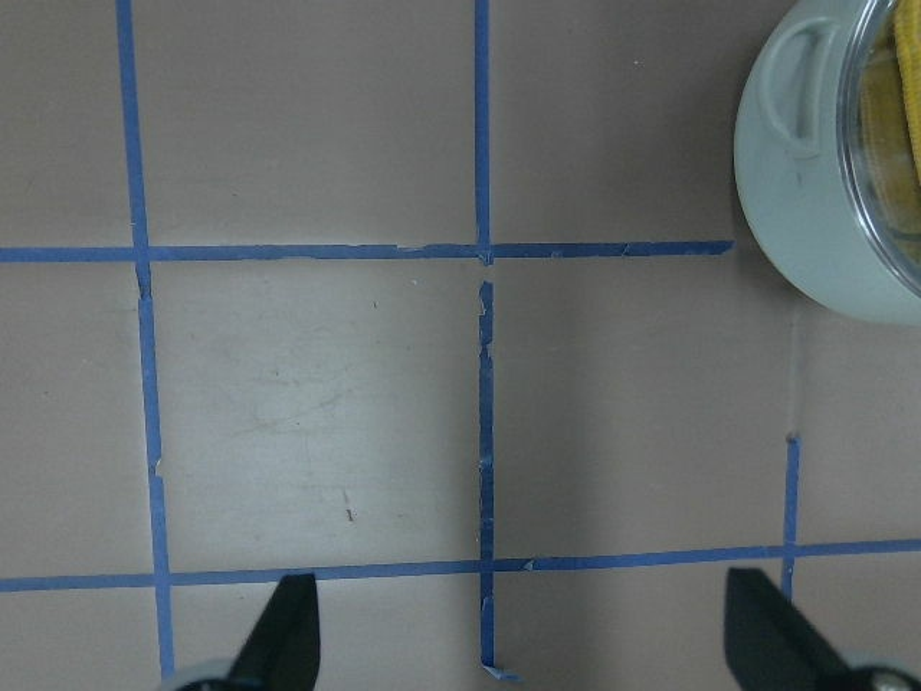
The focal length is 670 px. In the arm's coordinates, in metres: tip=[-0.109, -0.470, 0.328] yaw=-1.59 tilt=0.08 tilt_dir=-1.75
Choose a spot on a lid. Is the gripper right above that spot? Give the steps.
Lid: pixel (881, 79)
Spot straight below the gripper: (448, 374)
Offset right in the picture ≈ 0.282 m
Offset up in the picture ≈ 0.194 m
Picture right, in the arm's axes = (cos(yaw), sin(yaw)) = (cos(-1.59), sin(-1.59)) = (-0.019, -1.000)
Picture up, in the arm's axes = (-sin(yaw), cos(yaw)) = (1.000, -0.019)
Move = offset right × picture right + offset up × picture up = 0.282 × (-0.019, -1.000) + 0.194 × (1.000, -0.019) = (0.189, -0.286) m
Goal = tip + move = (-0.109, -0.470) + (0.189, -0.286) = (0.080, -0.756) m
Length of the move = √(0.189² + (-0.286)²) = 0.343 m
Lined up (within 0.02 m)? 0.343 ≥ 0.02, so no
